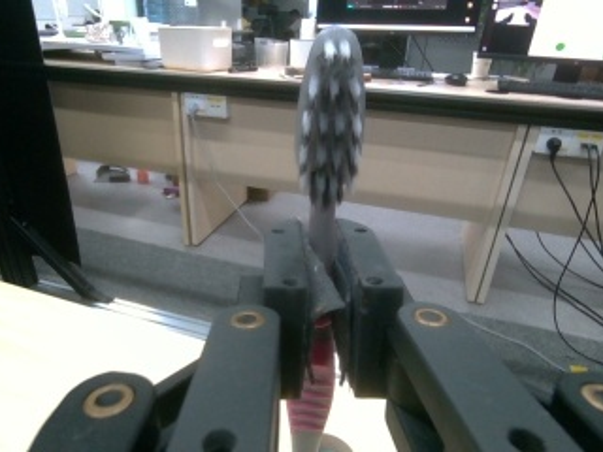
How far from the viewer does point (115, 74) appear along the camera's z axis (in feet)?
3.298

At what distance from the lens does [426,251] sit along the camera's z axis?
187.7cm

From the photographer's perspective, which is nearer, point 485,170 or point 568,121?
point 568,121

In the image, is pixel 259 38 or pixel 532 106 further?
pixel 259 38

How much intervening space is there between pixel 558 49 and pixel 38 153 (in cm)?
168.8

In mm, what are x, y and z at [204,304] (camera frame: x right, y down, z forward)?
(-352, 283, 1464)

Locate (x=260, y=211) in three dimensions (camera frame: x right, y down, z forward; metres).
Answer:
(-0.214, -0.073, 2.129)

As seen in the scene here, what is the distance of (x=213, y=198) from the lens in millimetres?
1830

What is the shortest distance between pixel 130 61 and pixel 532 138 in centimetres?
137.0

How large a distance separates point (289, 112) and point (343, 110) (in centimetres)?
140.1

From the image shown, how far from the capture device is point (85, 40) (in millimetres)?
1705

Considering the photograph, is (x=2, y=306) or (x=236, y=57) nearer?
(x=2, y=306)

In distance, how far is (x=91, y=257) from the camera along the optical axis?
1.690m

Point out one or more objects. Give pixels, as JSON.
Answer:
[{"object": "toothbrush", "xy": [330, 113]}]

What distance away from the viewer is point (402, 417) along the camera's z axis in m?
0.071

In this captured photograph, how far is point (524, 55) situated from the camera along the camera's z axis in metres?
1.425

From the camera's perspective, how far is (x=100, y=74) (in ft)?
3.332

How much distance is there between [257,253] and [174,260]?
35.3 centimetres
